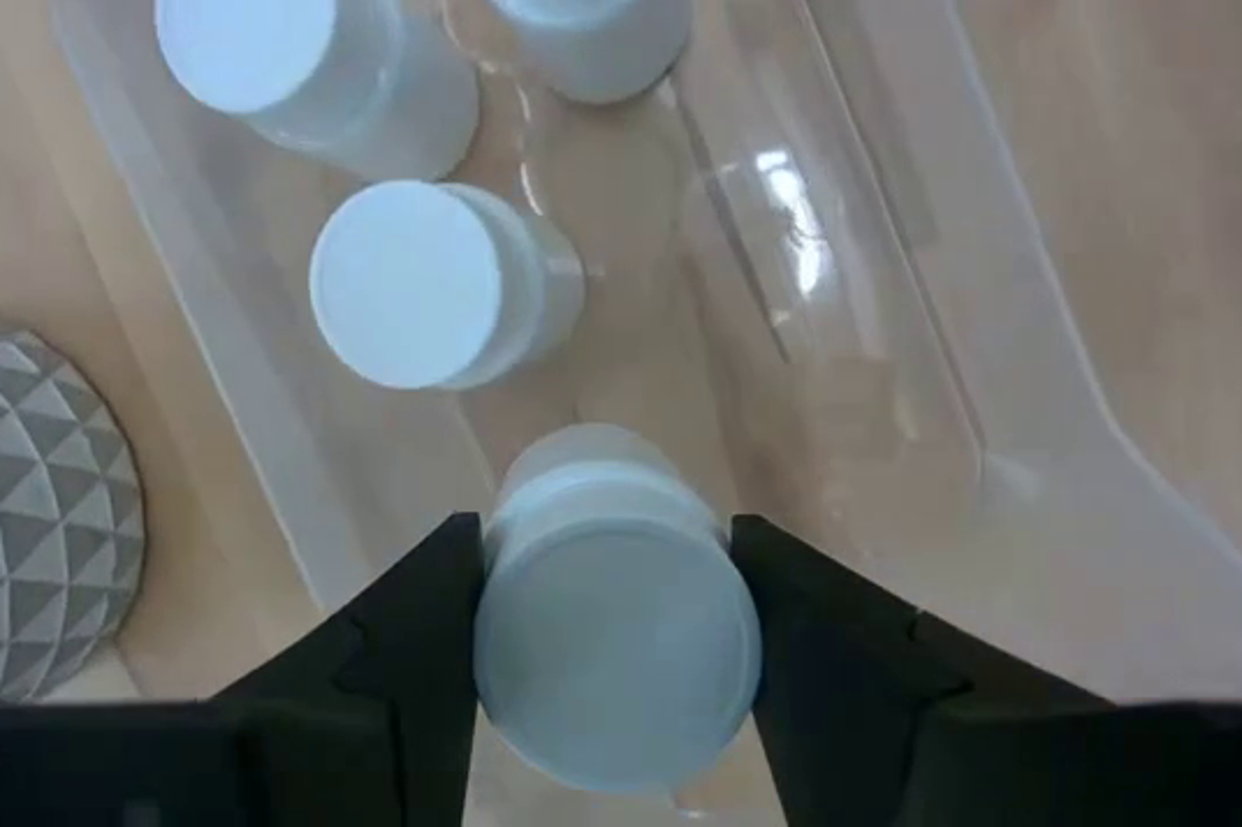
* **the round white cap at x=404, y=269 - width (millimeters):** 34
* **camera depth of the round white cap at x=404, y=269 (millimeters):** 125
